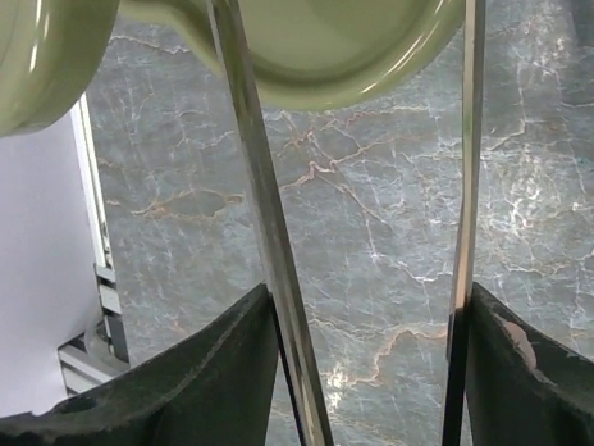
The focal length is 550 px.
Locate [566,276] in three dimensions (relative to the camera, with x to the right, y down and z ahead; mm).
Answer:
(114, 22, 219)

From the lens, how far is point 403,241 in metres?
0.261

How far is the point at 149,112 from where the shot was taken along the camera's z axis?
33.0cm

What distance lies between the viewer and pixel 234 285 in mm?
342

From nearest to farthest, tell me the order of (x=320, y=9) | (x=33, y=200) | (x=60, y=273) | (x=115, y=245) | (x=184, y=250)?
(x=320, y=9) < (x=184, y=250) < (x=115, y=245) < (x=33, y=200) < (x=60, y=273)

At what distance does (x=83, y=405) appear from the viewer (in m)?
0.078

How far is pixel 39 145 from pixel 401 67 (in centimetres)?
31.1

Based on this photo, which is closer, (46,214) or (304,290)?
(304,290)

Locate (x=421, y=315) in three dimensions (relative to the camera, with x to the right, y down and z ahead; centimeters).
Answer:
(6.3, 4.6, 27.0)

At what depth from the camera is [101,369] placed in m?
0.479

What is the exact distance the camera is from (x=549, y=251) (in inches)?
8.66

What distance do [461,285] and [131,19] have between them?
223 millimetres

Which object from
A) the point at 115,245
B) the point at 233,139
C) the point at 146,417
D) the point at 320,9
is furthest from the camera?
the point at 115,245

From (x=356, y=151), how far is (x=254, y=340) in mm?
159

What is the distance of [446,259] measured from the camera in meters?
0.251

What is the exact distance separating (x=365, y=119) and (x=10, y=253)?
315mm

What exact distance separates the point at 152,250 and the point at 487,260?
22.4 cm

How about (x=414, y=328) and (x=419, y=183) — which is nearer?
(x=419, y=183)

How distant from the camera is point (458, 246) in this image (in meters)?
0.241

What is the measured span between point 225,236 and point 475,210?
0.154 metres

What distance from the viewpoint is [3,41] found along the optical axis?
5.37 inches

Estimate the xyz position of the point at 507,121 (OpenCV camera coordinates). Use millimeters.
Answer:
(84, -41, 212)

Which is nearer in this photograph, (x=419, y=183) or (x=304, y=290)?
(x=419, y=183)
